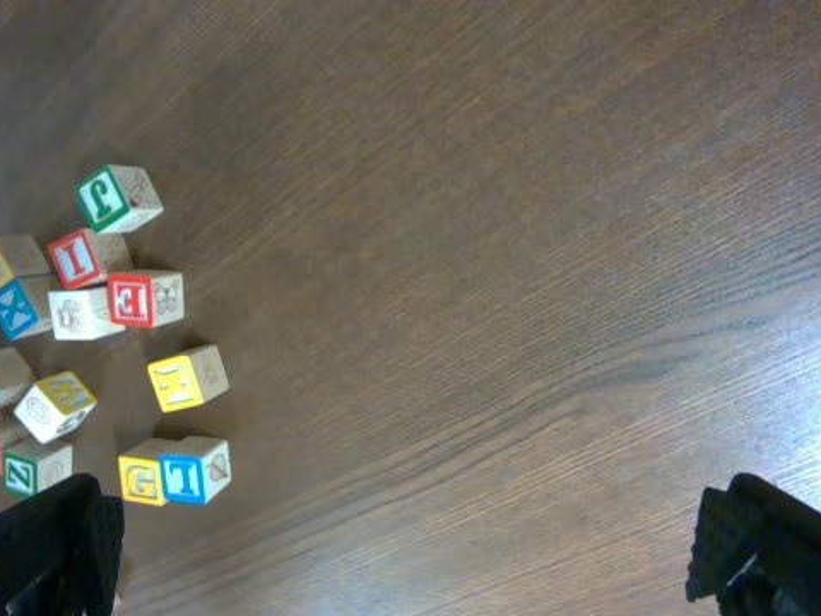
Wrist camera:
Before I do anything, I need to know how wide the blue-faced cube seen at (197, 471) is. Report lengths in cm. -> 4.1 cm
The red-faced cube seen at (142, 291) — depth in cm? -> 32.1 cm
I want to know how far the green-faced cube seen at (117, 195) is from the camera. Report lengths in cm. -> 31.4 cm
